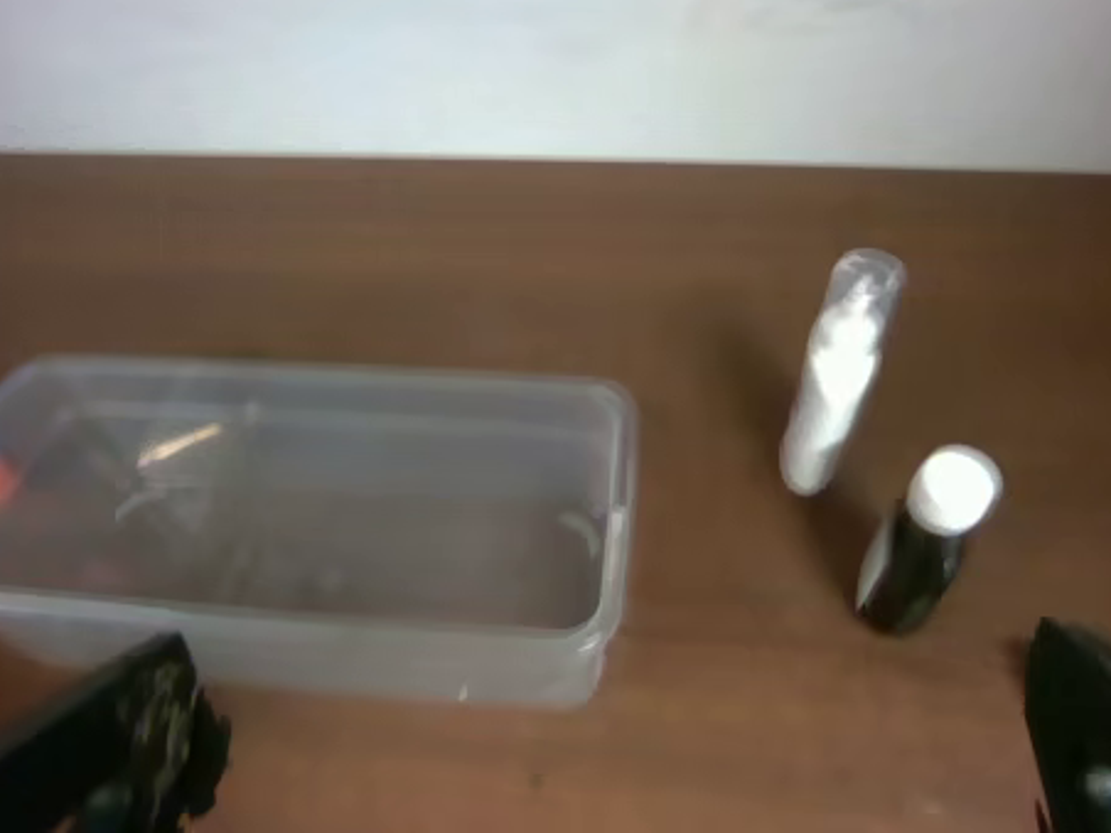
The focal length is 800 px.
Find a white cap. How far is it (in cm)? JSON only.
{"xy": [957, 487], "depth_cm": 32.4}
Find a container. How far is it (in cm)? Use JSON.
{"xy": [355, 522], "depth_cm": 45.5}
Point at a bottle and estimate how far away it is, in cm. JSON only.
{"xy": [913, 561], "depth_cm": 35.0}
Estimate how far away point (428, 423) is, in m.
0.411
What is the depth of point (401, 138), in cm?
67.6
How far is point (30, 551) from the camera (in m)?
0.414
